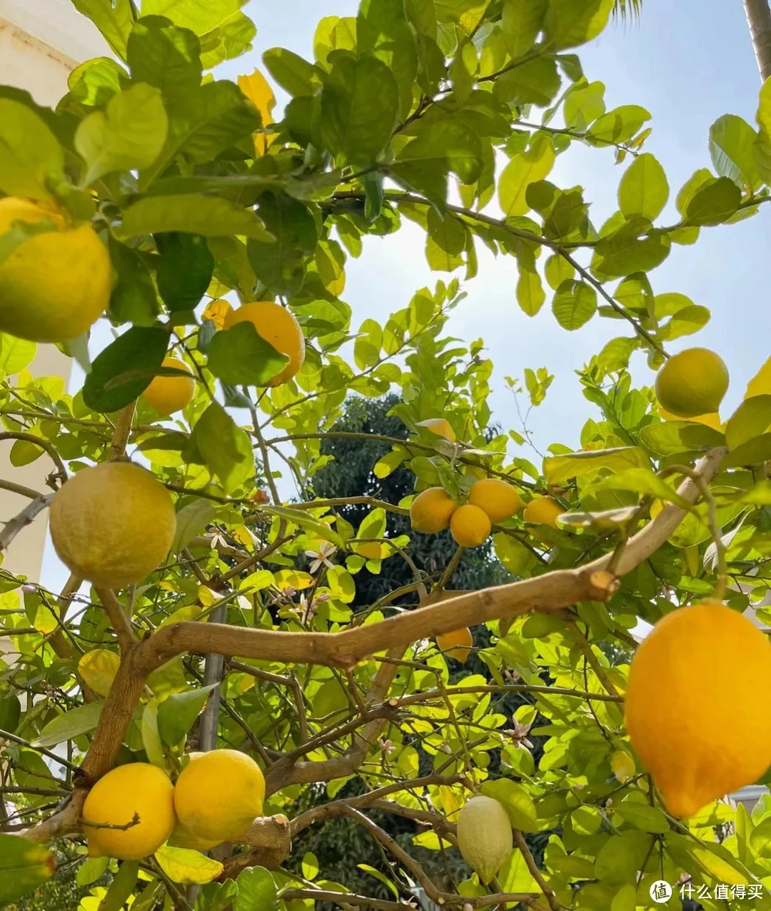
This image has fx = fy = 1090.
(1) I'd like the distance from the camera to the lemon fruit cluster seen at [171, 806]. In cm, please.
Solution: 67.7 centimetres
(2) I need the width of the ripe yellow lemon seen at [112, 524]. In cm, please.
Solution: 7.2 centimetres
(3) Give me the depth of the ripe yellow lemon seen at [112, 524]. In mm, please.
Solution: 635 millimetres
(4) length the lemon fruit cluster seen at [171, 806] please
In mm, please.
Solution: 113 millimetres
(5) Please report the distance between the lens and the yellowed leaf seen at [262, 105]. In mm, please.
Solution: 843 millimetres
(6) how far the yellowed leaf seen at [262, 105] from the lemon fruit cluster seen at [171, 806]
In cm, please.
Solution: 51.8 centimetres
